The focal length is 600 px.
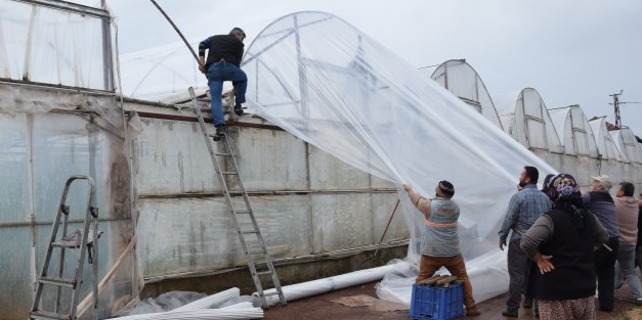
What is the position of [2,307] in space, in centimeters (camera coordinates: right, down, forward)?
(-333, 154, 601)

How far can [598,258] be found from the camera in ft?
23.4

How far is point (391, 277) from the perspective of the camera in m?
8.97

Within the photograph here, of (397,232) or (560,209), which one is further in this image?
(397,232)

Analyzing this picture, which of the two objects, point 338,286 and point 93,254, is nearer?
point 93,254

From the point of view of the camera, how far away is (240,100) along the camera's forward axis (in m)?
8.50

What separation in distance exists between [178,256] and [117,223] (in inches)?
39.7

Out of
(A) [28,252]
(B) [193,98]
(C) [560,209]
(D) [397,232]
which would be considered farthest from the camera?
(D) [397,232]

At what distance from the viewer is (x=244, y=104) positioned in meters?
8.86

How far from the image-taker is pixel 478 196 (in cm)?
785

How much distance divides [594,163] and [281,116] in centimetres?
1739

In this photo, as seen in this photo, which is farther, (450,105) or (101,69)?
(450,105)

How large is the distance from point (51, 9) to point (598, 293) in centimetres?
722

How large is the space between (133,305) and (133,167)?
5.49 feet

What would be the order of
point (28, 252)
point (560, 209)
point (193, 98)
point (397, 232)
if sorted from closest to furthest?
point (560, 209) < point (28, 252) < point (193, 98) < point (397, 232)

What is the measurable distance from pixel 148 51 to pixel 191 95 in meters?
4.70

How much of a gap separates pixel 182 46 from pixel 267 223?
4475 millimetres

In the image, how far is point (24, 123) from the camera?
628 centimetres

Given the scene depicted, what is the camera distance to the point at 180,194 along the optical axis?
7.81m

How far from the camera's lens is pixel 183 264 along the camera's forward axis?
7723 mm

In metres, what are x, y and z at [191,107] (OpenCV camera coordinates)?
(-1.78, -0.72, 8.12)

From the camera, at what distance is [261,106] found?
8.85 meters

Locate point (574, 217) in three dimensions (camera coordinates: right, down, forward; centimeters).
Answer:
(180, 41, 440)
